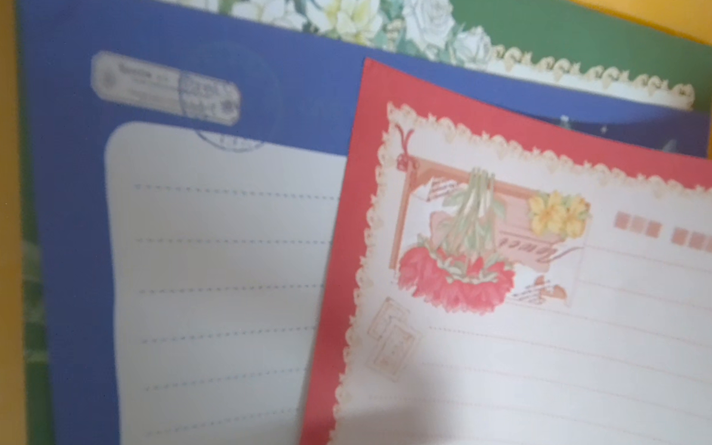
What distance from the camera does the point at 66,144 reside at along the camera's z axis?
0.257 ft

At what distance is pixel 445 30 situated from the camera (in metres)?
0.097

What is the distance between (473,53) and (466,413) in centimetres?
8.4

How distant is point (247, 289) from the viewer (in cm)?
8.8

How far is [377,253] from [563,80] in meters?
0.066

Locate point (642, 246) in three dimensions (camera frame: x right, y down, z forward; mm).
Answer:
(75, 6, 98)

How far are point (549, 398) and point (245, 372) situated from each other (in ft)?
0.257

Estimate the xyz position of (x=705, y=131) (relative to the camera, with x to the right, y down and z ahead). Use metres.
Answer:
(0.107, -0.026, 0.118)

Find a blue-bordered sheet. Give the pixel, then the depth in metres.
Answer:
(209, 289), 0.086 metres

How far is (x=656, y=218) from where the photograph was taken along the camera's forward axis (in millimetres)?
98

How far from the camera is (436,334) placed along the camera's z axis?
9.6cm

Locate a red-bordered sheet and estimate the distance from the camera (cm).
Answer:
(630,400), 9.8 cm

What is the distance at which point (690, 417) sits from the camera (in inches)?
3.75

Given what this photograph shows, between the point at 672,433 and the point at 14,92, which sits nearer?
the point at 14,92

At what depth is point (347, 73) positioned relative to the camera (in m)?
0.091

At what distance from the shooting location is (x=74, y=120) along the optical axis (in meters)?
0.079

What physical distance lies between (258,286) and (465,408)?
0.196 feet
